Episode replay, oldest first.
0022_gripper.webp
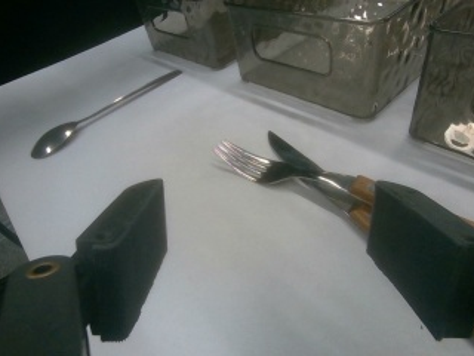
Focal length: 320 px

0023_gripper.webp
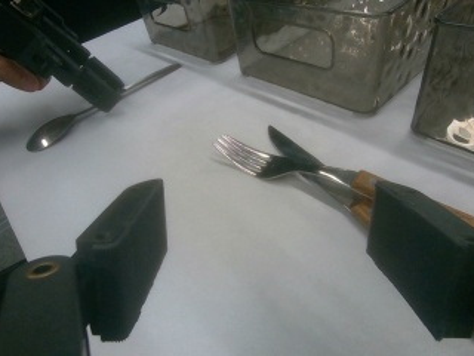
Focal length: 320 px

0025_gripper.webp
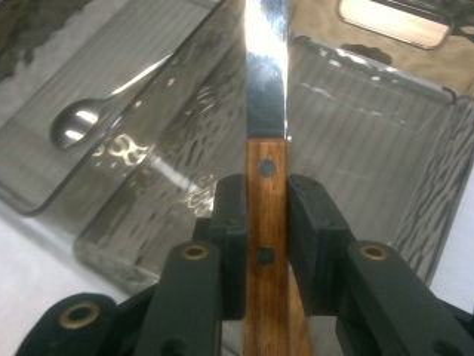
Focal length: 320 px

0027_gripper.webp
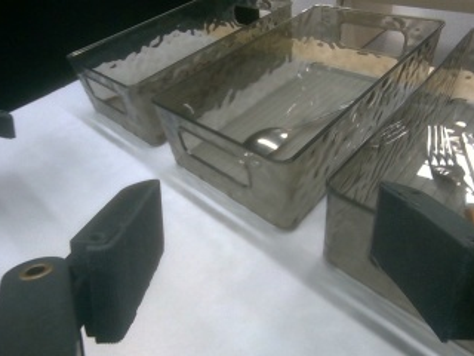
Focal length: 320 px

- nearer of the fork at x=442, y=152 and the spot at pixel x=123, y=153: fork at x=442, y=152
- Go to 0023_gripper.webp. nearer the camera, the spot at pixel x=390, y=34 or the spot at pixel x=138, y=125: spot at pixel x=390, y=34
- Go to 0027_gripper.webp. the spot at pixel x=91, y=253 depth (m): 0.061
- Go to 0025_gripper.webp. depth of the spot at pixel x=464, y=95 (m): 0.248
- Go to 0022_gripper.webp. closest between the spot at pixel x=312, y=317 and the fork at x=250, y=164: spot at pixel x=312, y=317
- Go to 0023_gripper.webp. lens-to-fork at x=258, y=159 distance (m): 0.235
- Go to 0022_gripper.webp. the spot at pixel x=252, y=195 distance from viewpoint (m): 0.219
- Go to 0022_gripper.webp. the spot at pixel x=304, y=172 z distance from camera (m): 0.215
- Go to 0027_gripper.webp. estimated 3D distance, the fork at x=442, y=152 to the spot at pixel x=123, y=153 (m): 0.324
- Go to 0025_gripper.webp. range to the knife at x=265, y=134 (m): 0.090
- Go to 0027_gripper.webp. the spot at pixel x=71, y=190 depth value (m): 0.330
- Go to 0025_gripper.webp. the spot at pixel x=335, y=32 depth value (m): 0.284
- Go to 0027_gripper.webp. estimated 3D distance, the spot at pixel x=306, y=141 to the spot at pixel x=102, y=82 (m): 0.226
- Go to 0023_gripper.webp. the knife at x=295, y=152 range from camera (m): 0.232
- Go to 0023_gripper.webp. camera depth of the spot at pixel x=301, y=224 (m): 0.190
